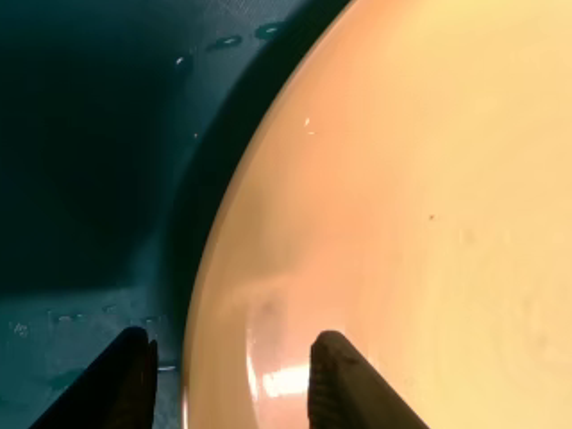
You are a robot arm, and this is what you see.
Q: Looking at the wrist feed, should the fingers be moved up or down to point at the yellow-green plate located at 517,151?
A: up
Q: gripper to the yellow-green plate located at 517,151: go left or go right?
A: right
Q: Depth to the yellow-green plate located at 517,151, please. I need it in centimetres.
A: approximately 11.3 cm
